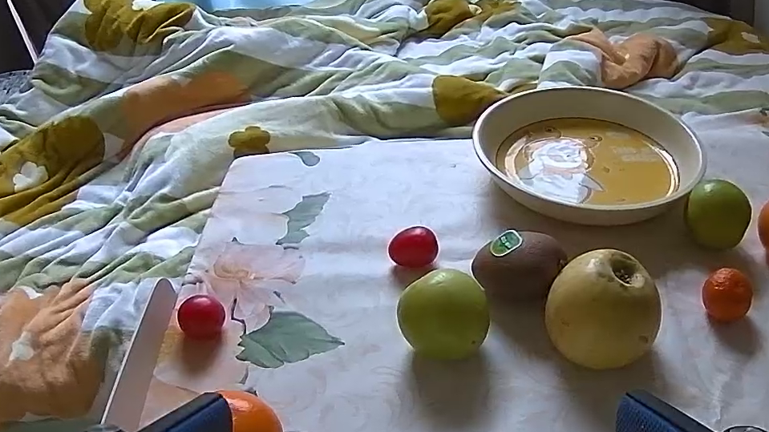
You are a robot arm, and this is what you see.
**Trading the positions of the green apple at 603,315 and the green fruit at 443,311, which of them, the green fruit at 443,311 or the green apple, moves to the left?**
The green apple.

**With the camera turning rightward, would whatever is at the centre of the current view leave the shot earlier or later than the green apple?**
Earlier.

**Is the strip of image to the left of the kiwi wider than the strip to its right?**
Yes.

